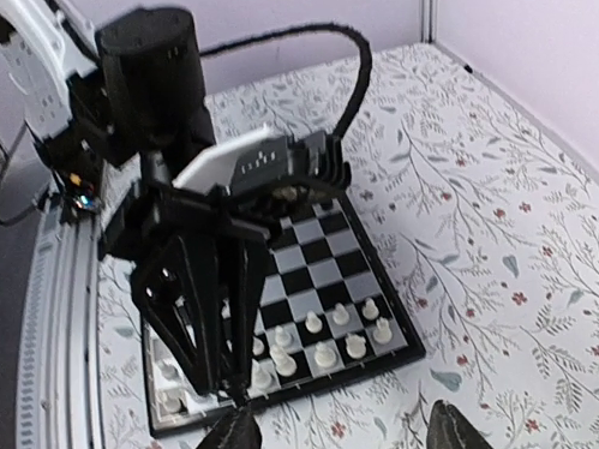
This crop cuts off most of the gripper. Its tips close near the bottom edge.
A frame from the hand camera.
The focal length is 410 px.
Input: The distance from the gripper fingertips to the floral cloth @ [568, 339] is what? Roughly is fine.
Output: 15 in
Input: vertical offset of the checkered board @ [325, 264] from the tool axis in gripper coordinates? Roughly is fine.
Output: 6 in down
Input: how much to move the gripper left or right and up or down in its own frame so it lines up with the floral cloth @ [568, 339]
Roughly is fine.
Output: 10 in right, 7 in down
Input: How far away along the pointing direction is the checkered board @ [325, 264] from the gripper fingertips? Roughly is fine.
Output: 13 in
